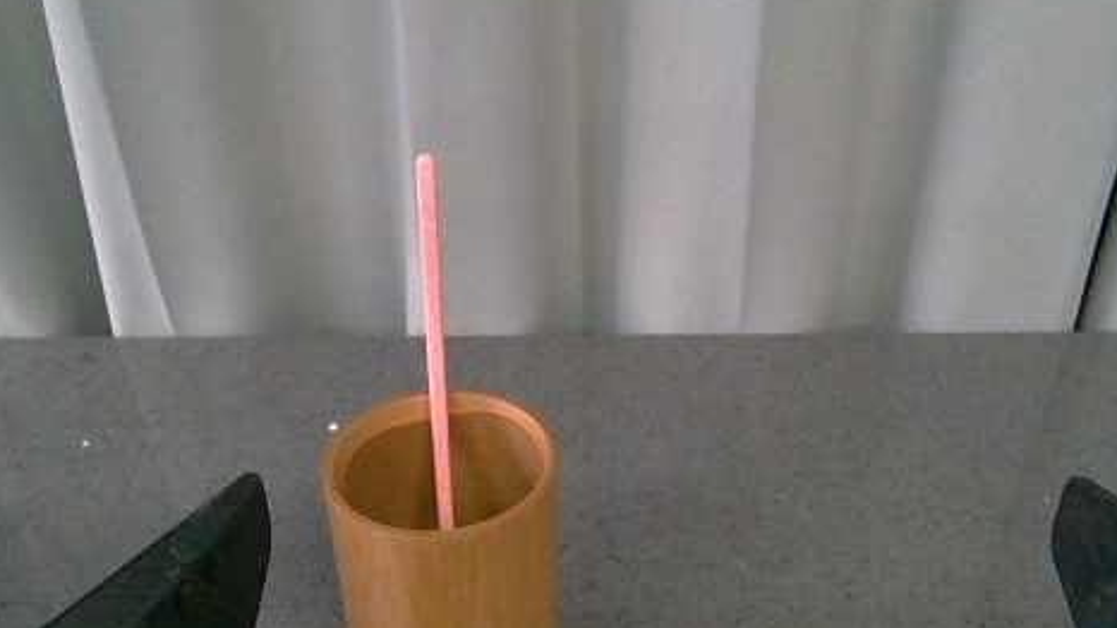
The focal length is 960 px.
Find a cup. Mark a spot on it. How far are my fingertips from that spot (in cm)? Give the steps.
Where the fingertips would meet: at (640, 502), depth ≈ 10.0 cm
Cup: at (449, 610), depth ≈ 32.2 cm
Forward = object depth − fingertip depth = 32.2 − 10.0 = 22.2 cm
Right of the fingertips ≈ -4.7 cm
Down from the fingertips ≈ 8.6 cm
Distance = √(forward² + right² + down²) = √(22.2² + (-4.7)² + 8.6²) = 24.3 cm
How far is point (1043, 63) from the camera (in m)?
0.563
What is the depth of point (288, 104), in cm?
60.3
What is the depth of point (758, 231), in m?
0.609
